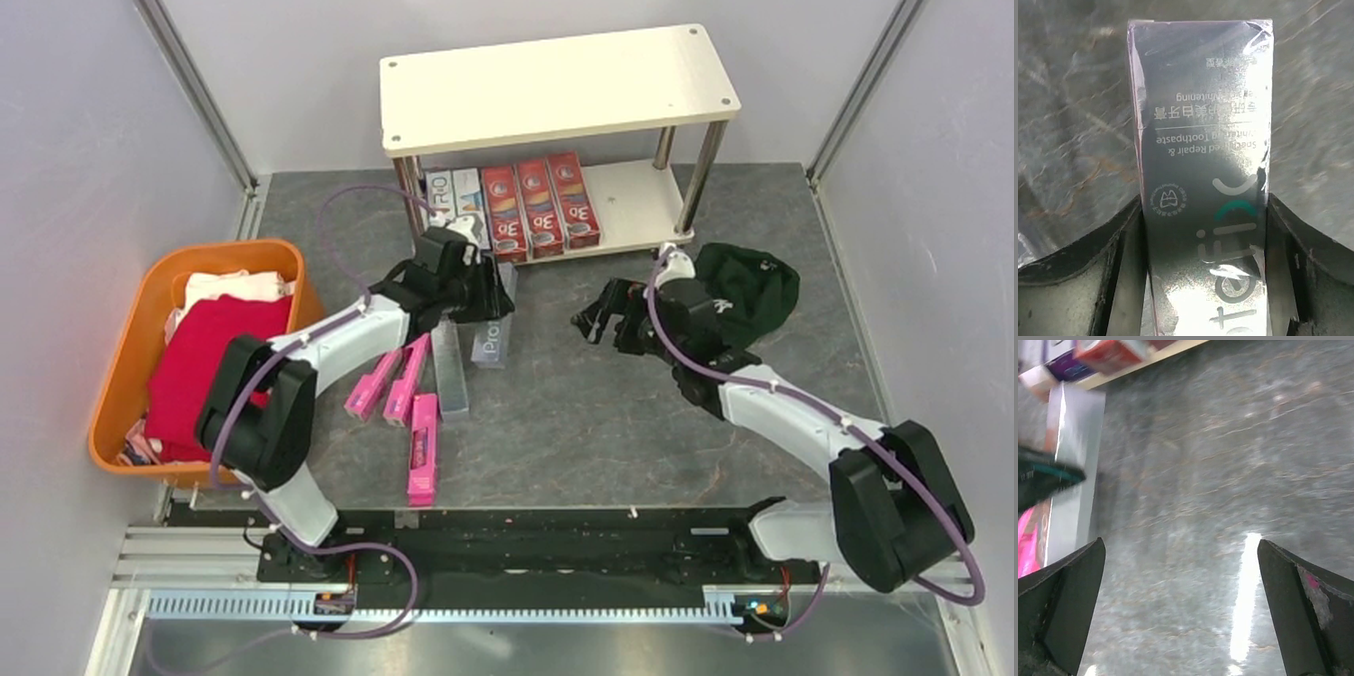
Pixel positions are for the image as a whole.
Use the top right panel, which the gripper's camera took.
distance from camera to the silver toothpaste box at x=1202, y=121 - 4.5in
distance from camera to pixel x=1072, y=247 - 3.7in
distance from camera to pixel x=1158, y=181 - 4.6in
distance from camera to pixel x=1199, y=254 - 5.0in
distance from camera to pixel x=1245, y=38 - 4.3in
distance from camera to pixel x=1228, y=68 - 4.3in
